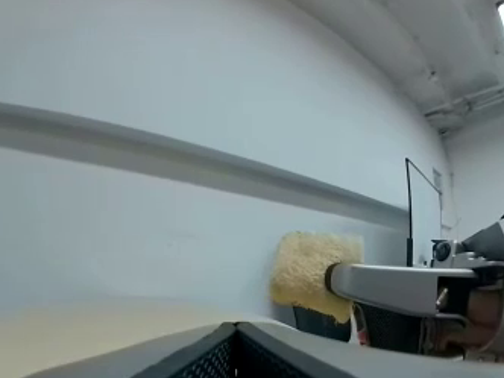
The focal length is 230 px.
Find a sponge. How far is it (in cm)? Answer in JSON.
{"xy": [315, 274], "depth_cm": 16.0}
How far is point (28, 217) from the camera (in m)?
0.734
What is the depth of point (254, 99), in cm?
113.4
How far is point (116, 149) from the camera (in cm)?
92.5
